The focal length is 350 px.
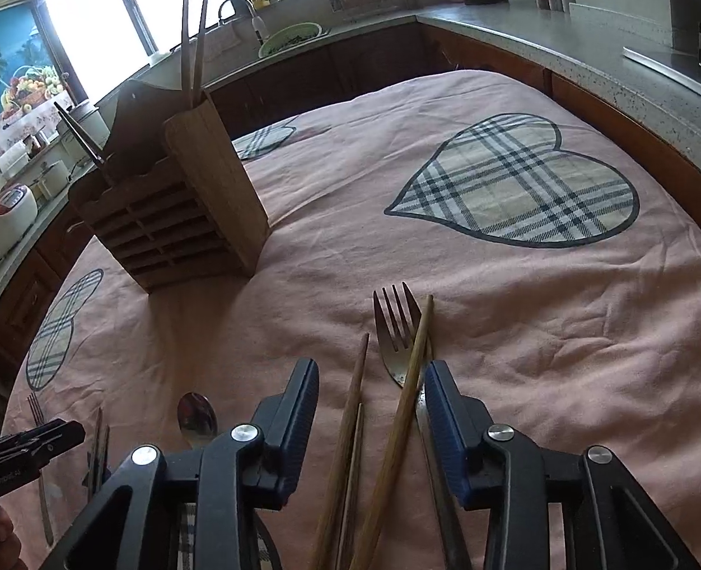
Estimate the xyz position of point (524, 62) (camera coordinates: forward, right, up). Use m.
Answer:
(0.418, 0.276, 0.359)

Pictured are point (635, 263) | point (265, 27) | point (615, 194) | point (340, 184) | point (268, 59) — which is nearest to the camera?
point (635, 263)

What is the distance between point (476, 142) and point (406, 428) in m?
0.265

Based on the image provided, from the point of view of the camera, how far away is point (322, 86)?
119.7 cm

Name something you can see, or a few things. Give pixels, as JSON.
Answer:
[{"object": "dark utensil", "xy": [82, 137]}]

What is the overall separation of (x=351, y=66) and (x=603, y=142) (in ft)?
3.837

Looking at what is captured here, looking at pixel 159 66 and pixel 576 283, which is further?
pixel 159 66

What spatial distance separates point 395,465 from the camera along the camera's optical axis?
139 millimetres

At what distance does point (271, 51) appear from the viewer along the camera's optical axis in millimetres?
1298

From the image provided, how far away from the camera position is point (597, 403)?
11.8cm

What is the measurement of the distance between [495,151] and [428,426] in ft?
0.787

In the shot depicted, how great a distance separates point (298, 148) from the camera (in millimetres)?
412

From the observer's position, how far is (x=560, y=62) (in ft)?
1.010

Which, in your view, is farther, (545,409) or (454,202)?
(454,202)

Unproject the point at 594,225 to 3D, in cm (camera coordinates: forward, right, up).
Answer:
(18.1, 15.8, 3.9)

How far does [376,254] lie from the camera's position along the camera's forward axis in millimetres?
238

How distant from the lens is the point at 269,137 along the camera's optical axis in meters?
0.487

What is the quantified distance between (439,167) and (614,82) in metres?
0.220
